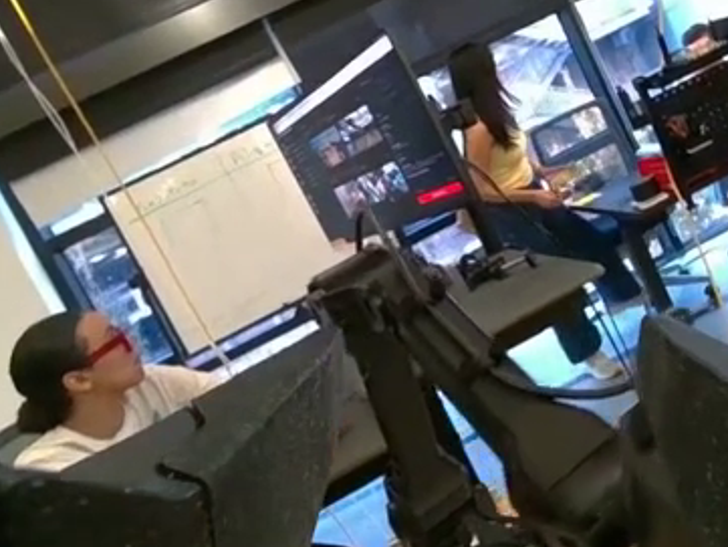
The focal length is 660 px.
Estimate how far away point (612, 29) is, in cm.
367.7
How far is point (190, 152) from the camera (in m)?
3.194
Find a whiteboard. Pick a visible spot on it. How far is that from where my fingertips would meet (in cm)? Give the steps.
Where the fingertips would meet: at (490, 342), depth: about 10.9 cm
Whiteboard: at (224, 231), depth: about 313.3 cm
Ahead = object depth - fingertip depth = 313.3 - 10.9 = 302.4 cm
Right of the fingertips: about -97.7 cm
Down from the fingertips: about -1.8 cm
Distance = sqrt(ahead^2 + right^2 + down^2) = sqrt(302.4^2 + (-97.7)^2 + (-1.8)^2) = 317.8 cm
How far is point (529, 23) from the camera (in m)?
3.621
